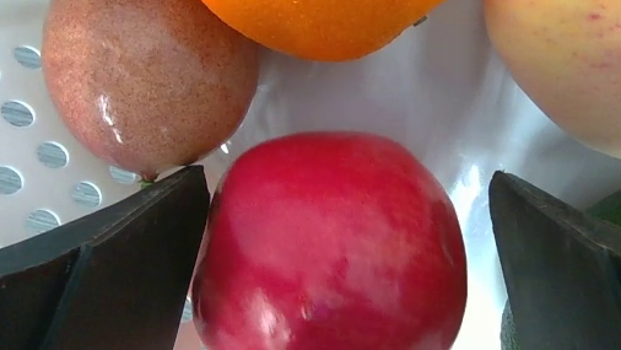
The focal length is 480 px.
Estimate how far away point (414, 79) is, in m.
0.16
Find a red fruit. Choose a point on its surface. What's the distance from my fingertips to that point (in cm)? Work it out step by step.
Where the fingertips would meet: at (348, 178), depth ≈ 14.9 cm
Red fruit: at (330, 257), depth ≈ 10.5 cm
Forward = object depth − fingertip depth = 10.5 − 14.9 = -4.4 cm
Right of the fingertips ≈ -0.3 cm
Down from the fingertips ≈ 1.2 cm
Distance = √(forward² + right² + down²) = √((-4.4)² + (-0.3)² + 1.2²) = 4.6 cm
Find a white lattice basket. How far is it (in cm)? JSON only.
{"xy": [23, 11], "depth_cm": 14.2}
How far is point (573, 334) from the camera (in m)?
0.09
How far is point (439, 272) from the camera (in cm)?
11.4
